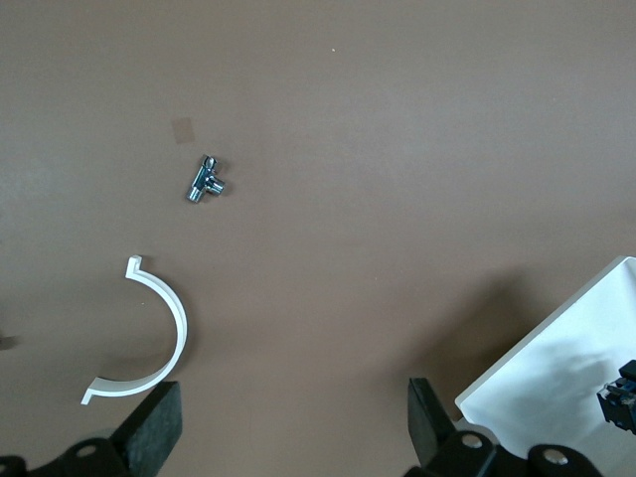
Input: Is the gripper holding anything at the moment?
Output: No, nothing is held between its two black fingers, which are spread apart.
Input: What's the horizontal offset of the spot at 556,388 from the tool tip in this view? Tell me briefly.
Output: 27.6 centimeters right.
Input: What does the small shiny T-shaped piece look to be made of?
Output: It looks like it is made of shiny, silvery metal.
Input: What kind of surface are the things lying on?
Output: They are on a plain, smooth, brownish-grey surface.
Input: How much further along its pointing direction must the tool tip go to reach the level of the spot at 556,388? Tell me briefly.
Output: About 25.7 centimeters along the axis.
